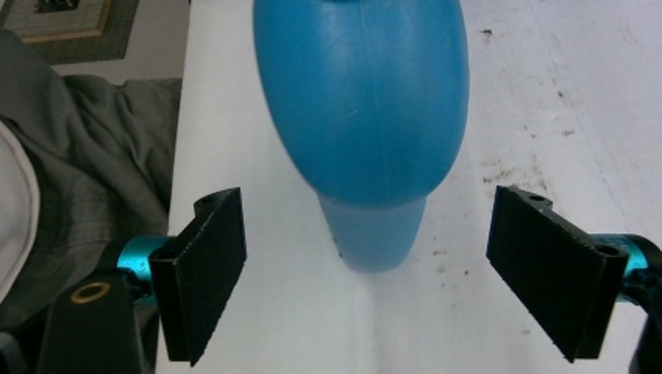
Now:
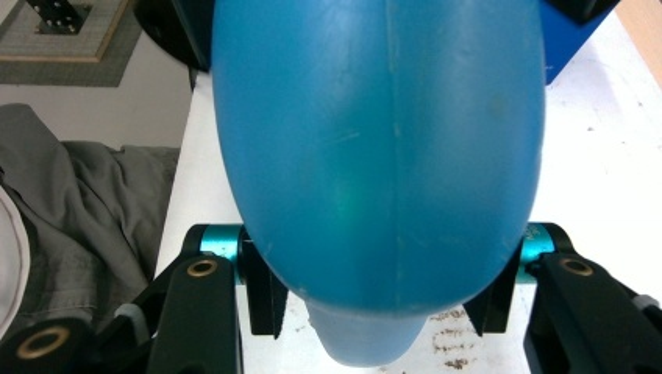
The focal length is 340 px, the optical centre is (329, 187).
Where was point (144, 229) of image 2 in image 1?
[157, 159]
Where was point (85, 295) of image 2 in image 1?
[103, 228]
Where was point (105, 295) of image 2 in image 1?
[124, 227]
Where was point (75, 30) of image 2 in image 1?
[73, 4]
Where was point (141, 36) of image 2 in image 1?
[139, 2]
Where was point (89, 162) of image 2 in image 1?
[90, 94]
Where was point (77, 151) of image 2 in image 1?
[76, 84]
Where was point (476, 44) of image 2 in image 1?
moved
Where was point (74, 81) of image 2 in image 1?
[80, 58]
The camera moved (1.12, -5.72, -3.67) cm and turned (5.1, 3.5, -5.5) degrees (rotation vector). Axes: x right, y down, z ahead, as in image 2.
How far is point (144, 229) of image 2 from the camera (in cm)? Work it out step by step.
In image 1: (157, 159)
Lens distortion: small
With the camera's turn undone = (157, 159) rotated by (-5.1, -3.5, 5.5) degrees = (133, 171)
Parallax in y = 171 − 229 = -58 px
Pixels from centre = 171 − 187 = -16 px
Depth = (focal length × move down − pixels from centre × move ahead) ÷ parallax = (340 × (-5.72) − (-16) × (-3.67)) ÷ (-58) = (-1944.8 − 58.72) ÷ (-58) = -2003.52 ÷ (-58) = 34.5 cm
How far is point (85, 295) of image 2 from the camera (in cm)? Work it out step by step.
In image 1: (103, 228)
Lens distortion: small
With the camera's turn undone = (103, 228) rotated by (-5.1, -3.5, 5.5) degrees = (64, 237)
Parallax in y = 237 − 295 = -58 px
Pixels from centre = 237 − 187 = 50 px
Depth = (focal length × move down − pixels from centre × move ahead) ÷ parallax = (340 × (-5.72) − 50 × (-3.67)) ÷ (-58) = (-1944.8 − (-183.5)) ÷ (-58) = -1761.3 ÷ (-58) = 30.4 cm
